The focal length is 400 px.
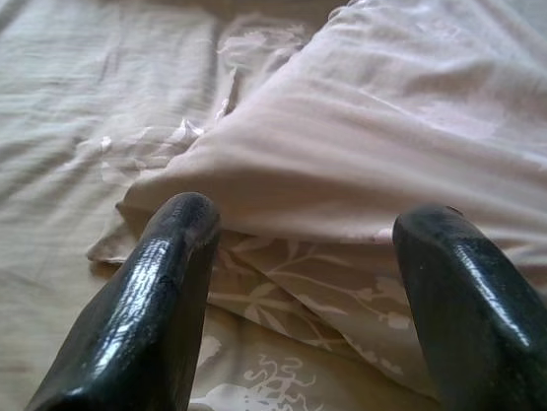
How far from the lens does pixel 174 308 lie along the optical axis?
0.208 ft

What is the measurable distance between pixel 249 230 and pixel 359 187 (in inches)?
3.19

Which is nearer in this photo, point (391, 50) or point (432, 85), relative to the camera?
point (432, 85)

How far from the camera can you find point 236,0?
588 millimetres

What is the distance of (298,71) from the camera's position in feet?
1.086

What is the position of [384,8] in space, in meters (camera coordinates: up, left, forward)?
(0.207, -0.117, 0.405)

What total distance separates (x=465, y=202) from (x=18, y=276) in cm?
32.6

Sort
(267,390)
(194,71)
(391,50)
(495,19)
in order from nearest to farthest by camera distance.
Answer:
(267,390)
(391,50)
(495,19)
(194,71)

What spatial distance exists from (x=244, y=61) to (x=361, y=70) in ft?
0.731

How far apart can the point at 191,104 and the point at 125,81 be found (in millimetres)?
89

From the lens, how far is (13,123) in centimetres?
40.1

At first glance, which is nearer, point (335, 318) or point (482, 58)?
point (335, 318)

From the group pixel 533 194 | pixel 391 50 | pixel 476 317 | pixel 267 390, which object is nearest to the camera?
pixel 476 317

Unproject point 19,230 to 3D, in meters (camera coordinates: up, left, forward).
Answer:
(-0.021, 0.212, 0.330)

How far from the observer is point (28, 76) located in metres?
0.449

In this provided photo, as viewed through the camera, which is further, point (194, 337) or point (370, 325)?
point (370, 325)

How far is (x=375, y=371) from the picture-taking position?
0.274 metres

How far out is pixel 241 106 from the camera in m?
0.305

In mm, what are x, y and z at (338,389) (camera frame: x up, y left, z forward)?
(-127, -45, 272)

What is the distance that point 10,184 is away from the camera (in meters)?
0.355

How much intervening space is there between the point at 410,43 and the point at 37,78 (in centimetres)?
40.6

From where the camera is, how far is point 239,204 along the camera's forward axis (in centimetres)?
27.3
